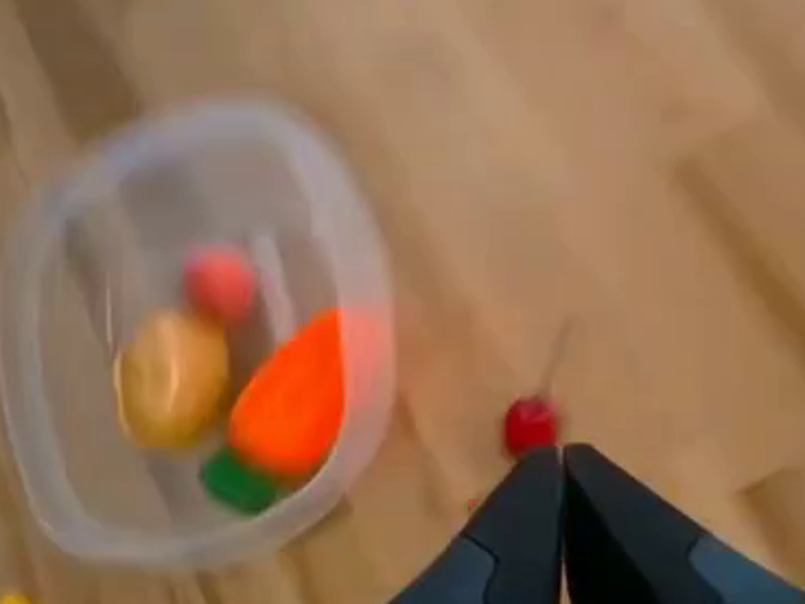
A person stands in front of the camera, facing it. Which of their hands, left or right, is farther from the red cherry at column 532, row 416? right
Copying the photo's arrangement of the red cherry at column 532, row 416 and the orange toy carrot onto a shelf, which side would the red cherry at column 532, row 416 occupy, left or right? right
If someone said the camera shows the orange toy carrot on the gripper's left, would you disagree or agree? agree
